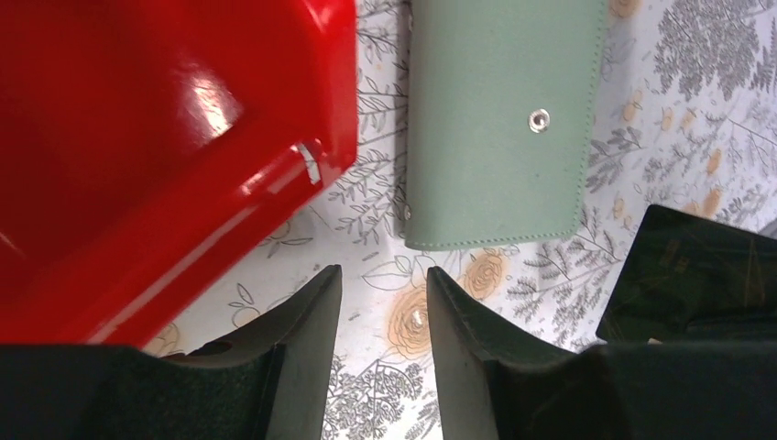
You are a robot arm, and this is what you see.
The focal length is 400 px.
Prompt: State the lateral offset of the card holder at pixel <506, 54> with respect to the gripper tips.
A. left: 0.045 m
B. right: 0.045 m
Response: B

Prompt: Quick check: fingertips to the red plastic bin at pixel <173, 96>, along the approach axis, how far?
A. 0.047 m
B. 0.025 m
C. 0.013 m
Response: B

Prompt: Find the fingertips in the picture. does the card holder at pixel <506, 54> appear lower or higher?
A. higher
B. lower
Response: A

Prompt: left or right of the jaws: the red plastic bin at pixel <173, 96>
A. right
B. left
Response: B

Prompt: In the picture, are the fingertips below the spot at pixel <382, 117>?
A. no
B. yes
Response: B

